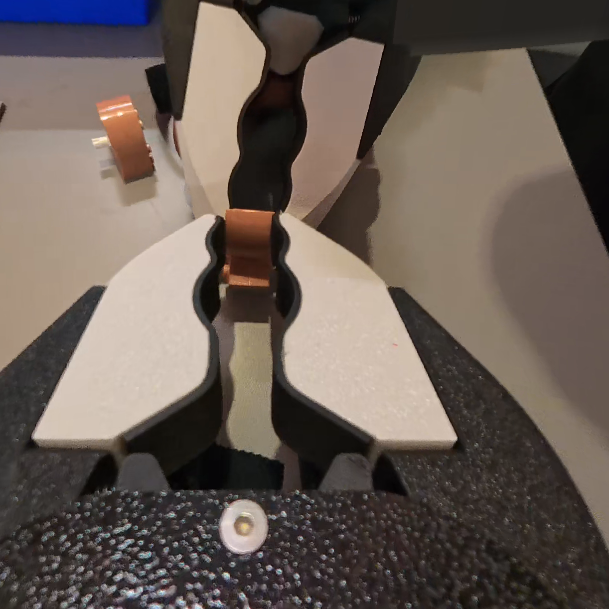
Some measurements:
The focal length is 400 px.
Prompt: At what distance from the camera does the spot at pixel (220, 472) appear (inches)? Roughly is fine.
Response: 6in.

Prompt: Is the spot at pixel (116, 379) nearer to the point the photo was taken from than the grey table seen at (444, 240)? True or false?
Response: True.

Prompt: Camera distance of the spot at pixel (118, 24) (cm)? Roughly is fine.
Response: 23cm.

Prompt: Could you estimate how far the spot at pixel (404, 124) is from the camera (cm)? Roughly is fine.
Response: 24cm.

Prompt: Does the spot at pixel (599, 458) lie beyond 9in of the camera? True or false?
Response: False.

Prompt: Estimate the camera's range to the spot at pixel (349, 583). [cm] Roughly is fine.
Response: 5cm.

